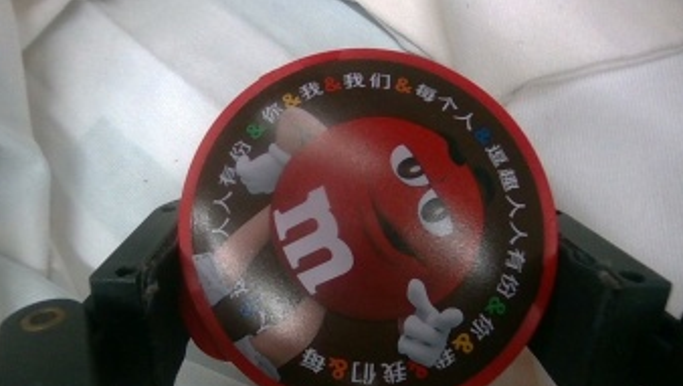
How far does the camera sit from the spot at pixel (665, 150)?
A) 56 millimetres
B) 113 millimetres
B
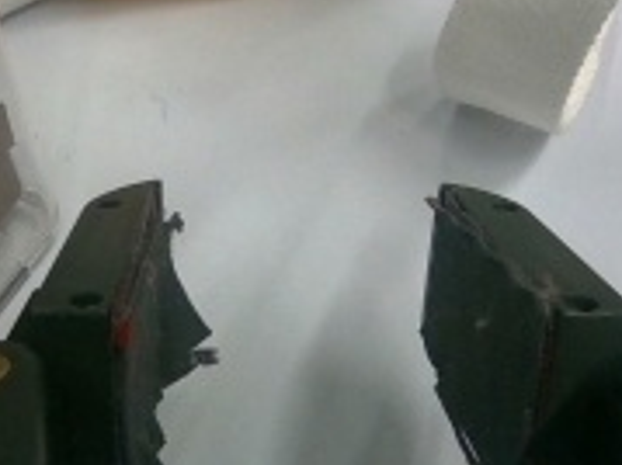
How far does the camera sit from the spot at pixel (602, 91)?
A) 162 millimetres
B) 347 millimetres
A
